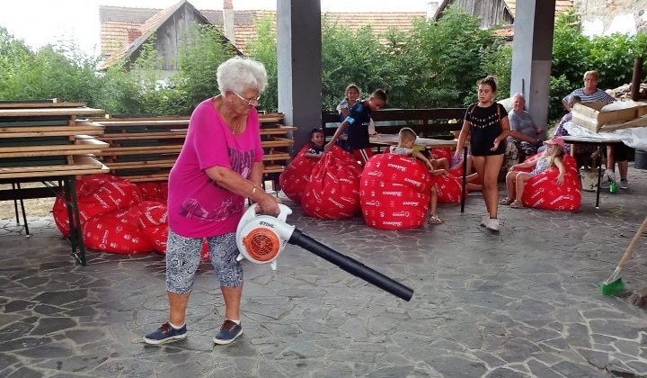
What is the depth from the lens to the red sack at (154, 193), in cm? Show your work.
Edges: (136, 185), (167, 185)
Physical span across the view ≈ 37.4 cm
Span in the image = 167 - 136 = 31 px
Focal length ≈ 570 px
Distance = focal length · physical span / span in the image = 570 · 37.4 / 31 = 687.7 cm
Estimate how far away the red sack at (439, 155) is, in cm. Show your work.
Edges: (430, 151), (451, 151)
Physical span across the view ≈ 31.7 cm
Span in the image = 451 - 430 = 21 px
Distance = focal length · physical span / span in the image = 570 · 31.7 / 21 = 860.4 cm
